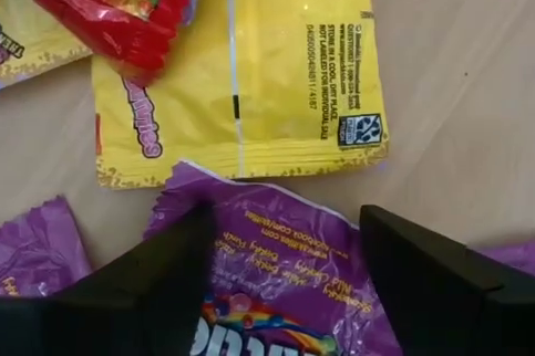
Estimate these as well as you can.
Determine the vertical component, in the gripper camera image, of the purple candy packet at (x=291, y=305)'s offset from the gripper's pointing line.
Down by 1.0 centimeters
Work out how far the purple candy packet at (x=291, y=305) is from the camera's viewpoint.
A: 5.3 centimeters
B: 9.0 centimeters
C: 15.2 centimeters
B
